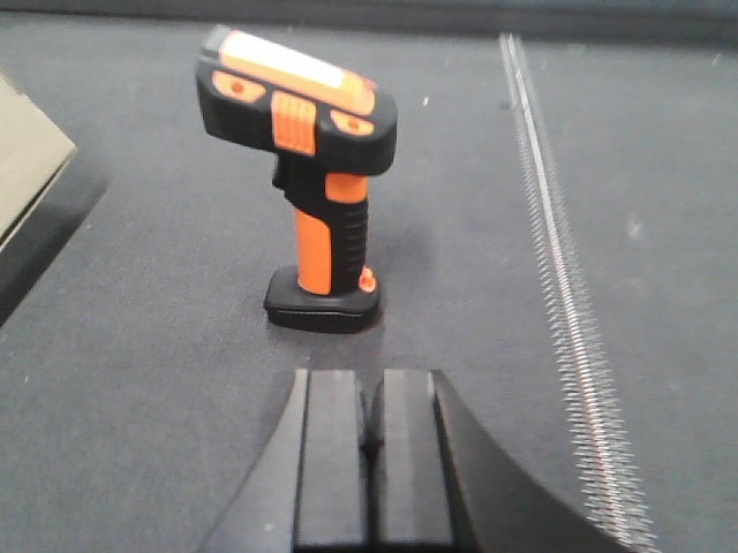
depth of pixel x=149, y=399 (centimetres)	34.6
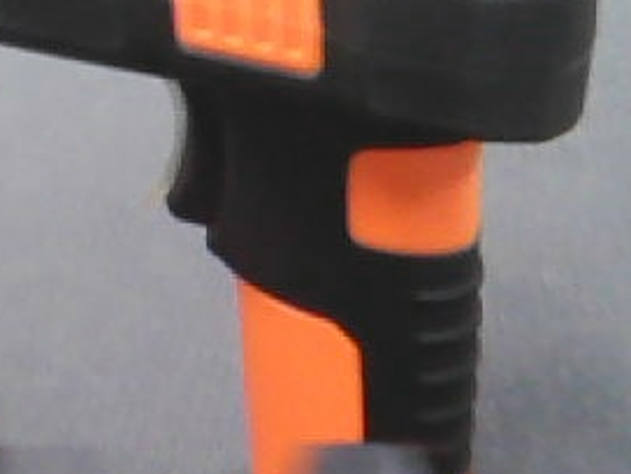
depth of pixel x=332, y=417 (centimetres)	21.5
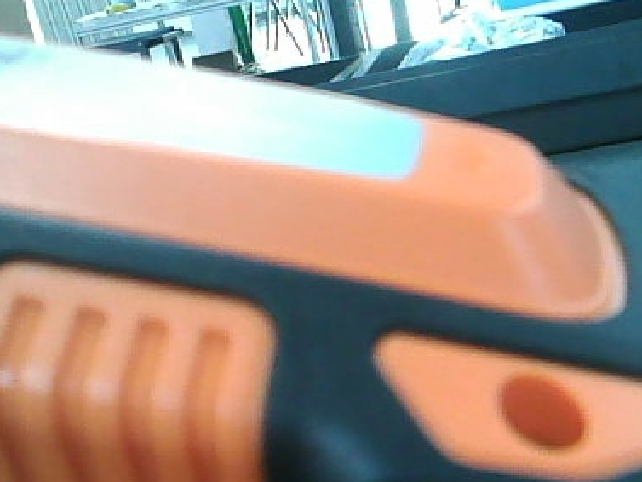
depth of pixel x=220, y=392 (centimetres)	6.2
